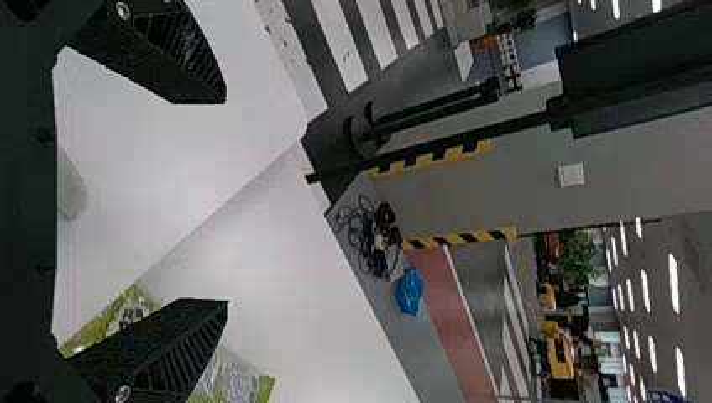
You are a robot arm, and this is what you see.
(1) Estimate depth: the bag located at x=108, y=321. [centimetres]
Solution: Estimated at 33cm.
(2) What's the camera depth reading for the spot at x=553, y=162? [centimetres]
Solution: 202cm, roughly.
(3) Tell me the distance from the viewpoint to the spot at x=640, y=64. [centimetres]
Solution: About 114cm from the camera.
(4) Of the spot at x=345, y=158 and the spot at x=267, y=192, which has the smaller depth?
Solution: The spot at x=267, y=192, by the look of it.
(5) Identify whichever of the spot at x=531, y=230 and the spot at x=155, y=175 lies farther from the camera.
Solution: Probably the spot at x=531, y=230.
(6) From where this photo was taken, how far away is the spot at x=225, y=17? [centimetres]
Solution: Depth: 47cm.
